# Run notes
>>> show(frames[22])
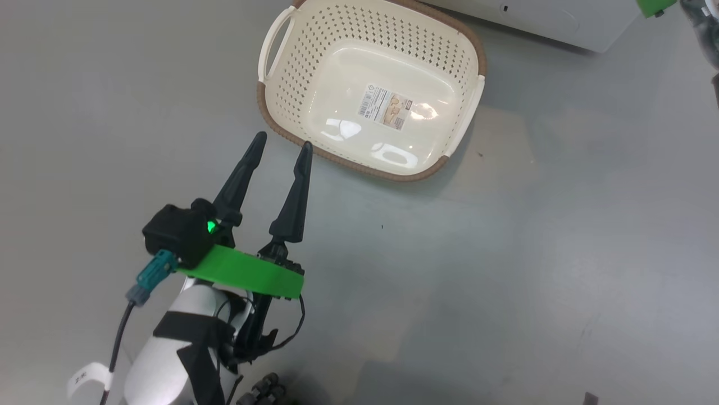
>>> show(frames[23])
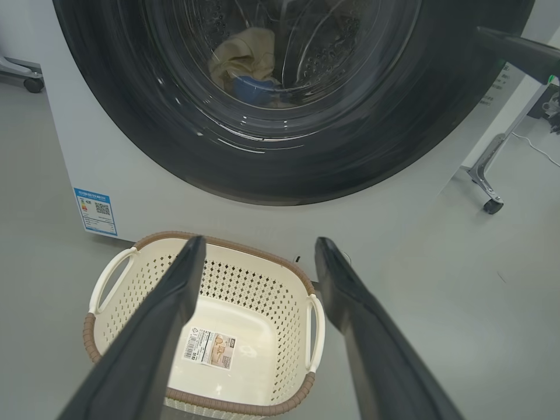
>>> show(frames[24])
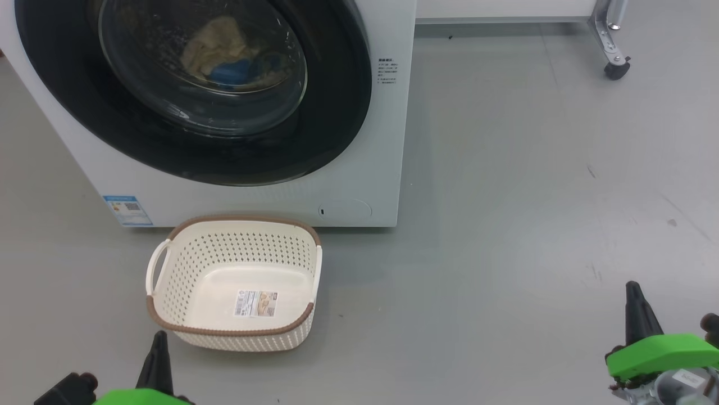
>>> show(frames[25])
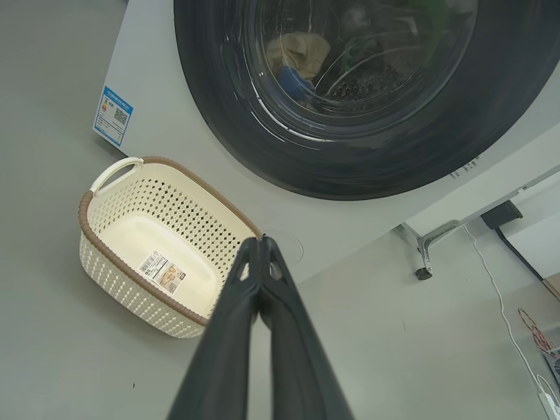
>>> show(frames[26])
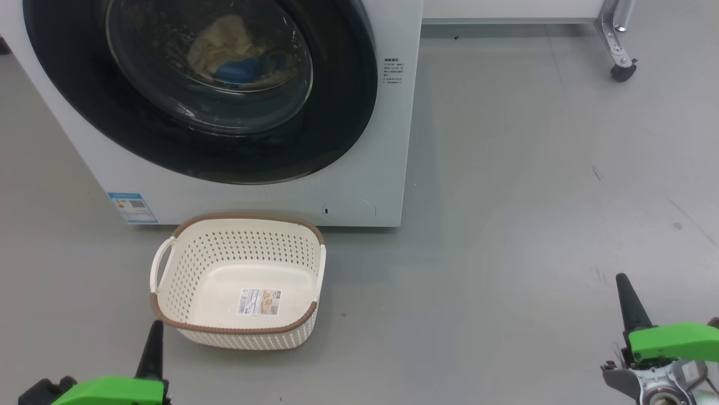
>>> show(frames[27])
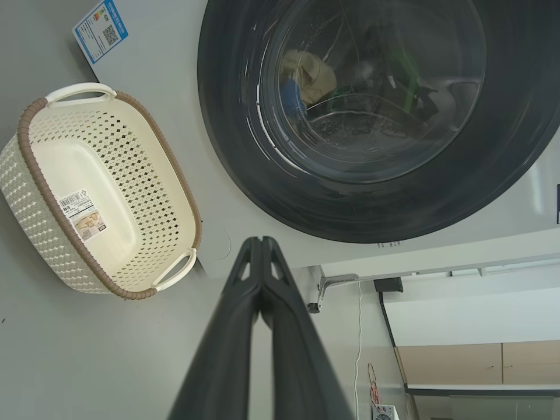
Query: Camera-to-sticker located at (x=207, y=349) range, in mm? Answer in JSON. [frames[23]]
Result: {"estimate_mm": 454}
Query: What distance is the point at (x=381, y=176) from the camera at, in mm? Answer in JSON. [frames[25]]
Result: {"estimate_mm": 444}
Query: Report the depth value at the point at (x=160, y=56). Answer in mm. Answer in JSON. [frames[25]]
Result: {"estimate_mm": 446}
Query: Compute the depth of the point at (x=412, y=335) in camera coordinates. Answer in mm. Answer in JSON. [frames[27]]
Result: {"estimate_mm": 3903}
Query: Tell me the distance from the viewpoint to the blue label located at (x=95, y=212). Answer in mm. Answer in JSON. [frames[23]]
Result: {"estimate_mm": 504}
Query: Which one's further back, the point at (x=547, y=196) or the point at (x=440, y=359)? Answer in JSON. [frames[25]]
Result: {"estimate": "point at (x=547, y=196)"}
